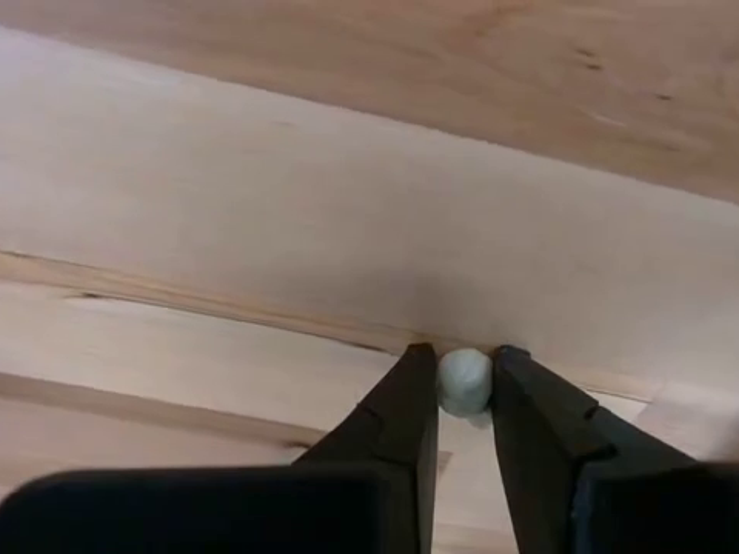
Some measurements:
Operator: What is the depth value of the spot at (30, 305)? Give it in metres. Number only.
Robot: 0.104
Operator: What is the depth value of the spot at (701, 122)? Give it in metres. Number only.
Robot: 0.065
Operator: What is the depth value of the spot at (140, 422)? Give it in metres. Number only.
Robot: 0.127
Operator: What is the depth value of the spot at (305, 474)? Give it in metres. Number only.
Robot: 0.036
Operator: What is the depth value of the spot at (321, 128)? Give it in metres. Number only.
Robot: 0.071
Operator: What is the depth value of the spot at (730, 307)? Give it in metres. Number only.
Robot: 0.081
